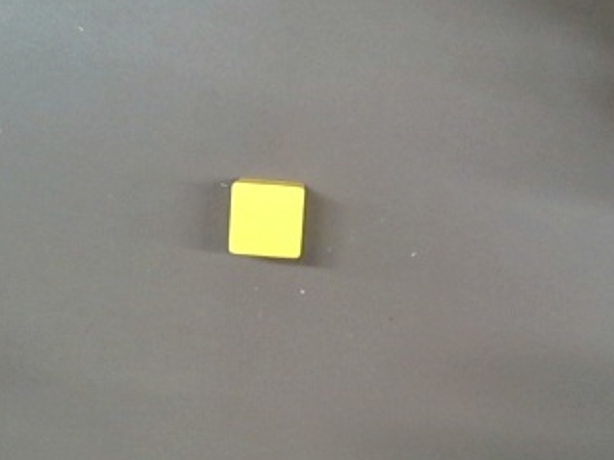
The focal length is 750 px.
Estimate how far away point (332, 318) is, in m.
0.574
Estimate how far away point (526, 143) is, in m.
0.560
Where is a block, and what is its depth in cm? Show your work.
Location: (268, 218)
Edges: (230, 217), (305, 221)
Apparent size = √((305 - 230)² + (221 - 217)²) = 75 px
Real size ≈ 5.1 cm
Depth = focal length · real size / apparent size = 750 · 5.1 / 75 = 51.0 cm
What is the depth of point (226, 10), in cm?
53.7
